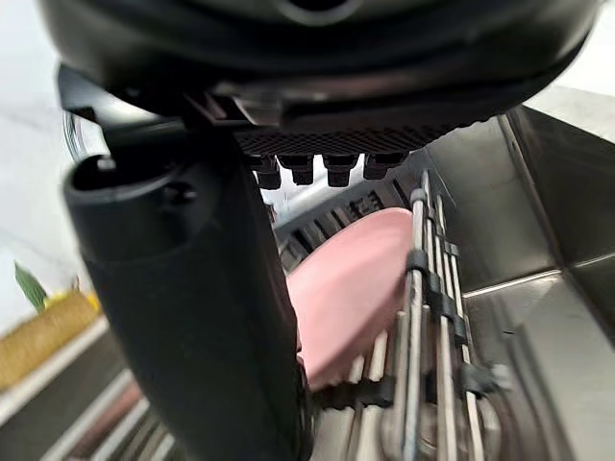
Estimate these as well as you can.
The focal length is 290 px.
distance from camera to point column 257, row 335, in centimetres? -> 6.0 cm
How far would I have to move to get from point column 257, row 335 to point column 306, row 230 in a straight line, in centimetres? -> 30.5 cm
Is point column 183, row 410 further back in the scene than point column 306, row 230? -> no
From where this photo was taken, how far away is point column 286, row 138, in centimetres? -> 6.9 cm
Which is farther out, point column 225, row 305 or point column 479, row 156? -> point column 479, row 156
